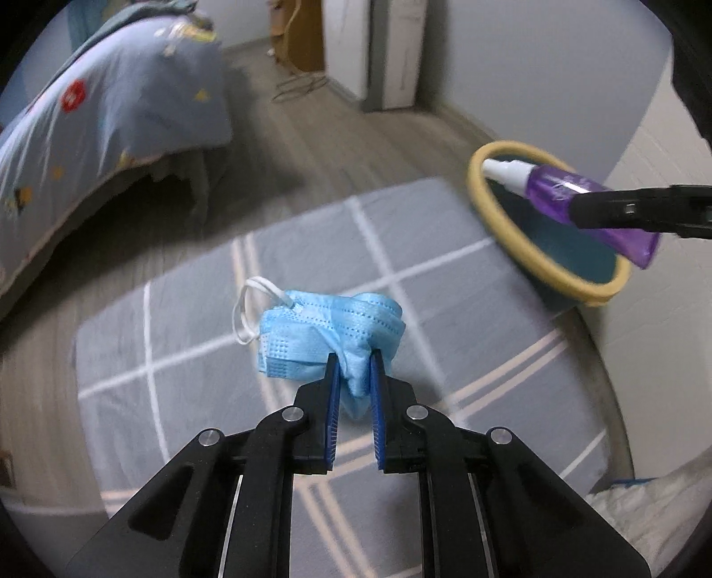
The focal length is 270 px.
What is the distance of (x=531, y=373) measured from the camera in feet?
0.66

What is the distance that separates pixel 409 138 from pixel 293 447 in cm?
87.7

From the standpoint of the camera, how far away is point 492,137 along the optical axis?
0.67m

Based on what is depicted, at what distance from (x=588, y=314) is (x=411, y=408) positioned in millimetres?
616

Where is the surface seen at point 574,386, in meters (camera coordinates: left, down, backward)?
(-0.210, 0.090, -0.191)

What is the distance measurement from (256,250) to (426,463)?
0.816 feet

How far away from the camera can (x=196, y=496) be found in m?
0.04

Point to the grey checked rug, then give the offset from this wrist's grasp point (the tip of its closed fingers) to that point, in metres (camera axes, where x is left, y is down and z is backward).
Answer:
(187, 338), offset (0.156, 0.007, -0.086)

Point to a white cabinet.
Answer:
[392,49]

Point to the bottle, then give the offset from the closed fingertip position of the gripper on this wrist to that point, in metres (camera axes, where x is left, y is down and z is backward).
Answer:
(549, 191), offset (-0.108, -0.092, 0.013)

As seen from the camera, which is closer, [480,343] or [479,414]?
[479,414]

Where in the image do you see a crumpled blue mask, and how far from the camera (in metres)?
[329, 331], 0.128 metres

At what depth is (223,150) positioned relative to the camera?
0.58 metres

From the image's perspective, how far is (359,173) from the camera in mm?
655

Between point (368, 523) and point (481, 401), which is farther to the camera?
point (481, 401)

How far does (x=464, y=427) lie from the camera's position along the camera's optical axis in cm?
18.7

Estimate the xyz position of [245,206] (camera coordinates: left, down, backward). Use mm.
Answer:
(268, -211, -600)

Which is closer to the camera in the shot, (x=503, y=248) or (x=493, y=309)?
(x=493, y=309)

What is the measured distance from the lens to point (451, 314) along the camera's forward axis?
0.23 metres

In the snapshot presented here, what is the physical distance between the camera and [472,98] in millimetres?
660

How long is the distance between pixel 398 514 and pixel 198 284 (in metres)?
0.27
